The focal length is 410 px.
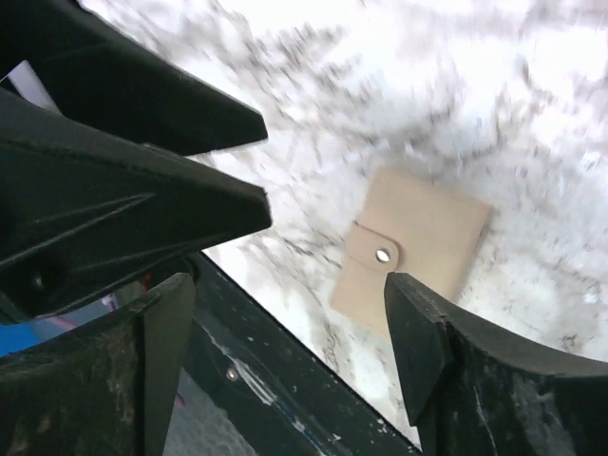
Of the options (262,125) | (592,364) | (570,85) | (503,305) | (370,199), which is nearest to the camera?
(592,364)

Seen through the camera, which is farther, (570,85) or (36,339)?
(36,339)

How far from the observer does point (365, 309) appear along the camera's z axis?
276 millimetres

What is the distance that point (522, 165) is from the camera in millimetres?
229

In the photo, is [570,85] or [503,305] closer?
[570,85]

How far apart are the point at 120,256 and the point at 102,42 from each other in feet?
0.255

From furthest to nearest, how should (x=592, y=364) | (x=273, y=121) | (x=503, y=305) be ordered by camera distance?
1. (x=273, y=121)
2. (x=503, y=305)
3. (x=592, y=364)

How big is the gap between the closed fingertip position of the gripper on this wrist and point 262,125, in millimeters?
65

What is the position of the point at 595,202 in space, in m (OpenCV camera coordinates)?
(0.151, -0.013, 0.210)

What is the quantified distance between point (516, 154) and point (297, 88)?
16.7 centimetres

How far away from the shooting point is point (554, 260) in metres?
0.223

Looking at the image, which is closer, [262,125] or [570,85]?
[262,125]

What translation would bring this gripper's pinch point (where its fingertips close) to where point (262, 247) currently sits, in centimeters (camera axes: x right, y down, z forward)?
(-3.1, -0.3, 20.7)

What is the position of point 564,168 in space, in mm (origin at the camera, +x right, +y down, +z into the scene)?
(139, -32, 217)

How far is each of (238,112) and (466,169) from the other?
151 mm

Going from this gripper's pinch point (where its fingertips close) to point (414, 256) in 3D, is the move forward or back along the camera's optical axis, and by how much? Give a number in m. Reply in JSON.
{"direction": "forward", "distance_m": 0.107}

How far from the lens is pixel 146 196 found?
0.352 feet

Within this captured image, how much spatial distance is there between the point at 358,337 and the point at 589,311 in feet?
0.485

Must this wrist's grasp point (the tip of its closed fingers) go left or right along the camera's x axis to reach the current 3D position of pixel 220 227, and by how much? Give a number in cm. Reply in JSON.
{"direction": "left", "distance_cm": 1.9}

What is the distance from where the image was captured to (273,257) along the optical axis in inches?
13.78

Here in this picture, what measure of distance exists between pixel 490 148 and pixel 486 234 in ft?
0.165

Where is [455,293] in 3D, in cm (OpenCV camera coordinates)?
(9.4, 4.0, 25.3)

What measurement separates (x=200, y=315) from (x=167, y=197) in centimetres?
32.8

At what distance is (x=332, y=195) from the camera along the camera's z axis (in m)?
0.308

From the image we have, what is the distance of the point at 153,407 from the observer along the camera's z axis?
0.111 meters

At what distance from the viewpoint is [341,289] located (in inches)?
11.17

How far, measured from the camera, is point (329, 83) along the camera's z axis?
0.991 ft
